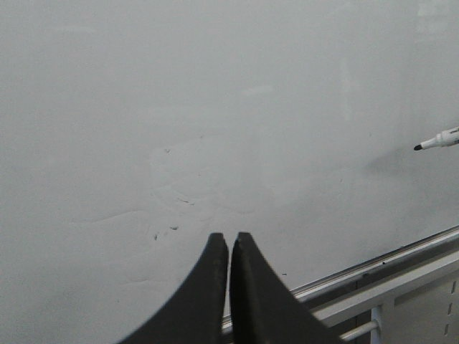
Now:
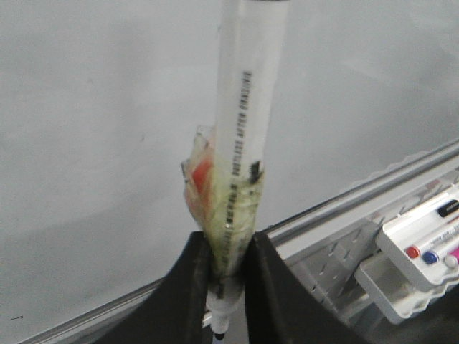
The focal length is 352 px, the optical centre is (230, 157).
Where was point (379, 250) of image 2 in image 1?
out of view
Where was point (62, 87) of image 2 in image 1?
[317, 158]
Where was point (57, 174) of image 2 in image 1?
[310, 195]
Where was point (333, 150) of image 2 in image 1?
[432, 195]
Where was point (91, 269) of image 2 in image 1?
[313, 253]
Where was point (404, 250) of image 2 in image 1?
out of view
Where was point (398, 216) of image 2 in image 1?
out of view
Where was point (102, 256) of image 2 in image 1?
[318, 246]
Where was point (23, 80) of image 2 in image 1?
[308, 156]
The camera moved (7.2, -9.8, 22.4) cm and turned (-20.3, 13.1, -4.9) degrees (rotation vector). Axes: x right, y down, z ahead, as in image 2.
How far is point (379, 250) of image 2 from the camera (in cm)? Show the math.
Same point in image 1: out of view, so can't triangulate
Estimated depth ≈ 55.0 cm
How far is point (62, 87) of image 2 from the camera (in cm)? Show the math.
Same point in image 1: (317, 158)
Lens distortion: small
Corrected for the turn = (317, 158) rotated by (20.3, -13.1, 4.9) degrees = (242, 34)
Shift in x = 242 − 62 = 180 px
Pixels from centre = 242 − 230 = 12 px
Depth = (focal length × move right − pixels from centre × move ahead) ÷ shift = (352 × 7.2 − 12 × 22.4) ÷ 180 = (2534.4 − 268.8) ÷ 180 = 2265.6 ÷ 180 = 12.6 cm
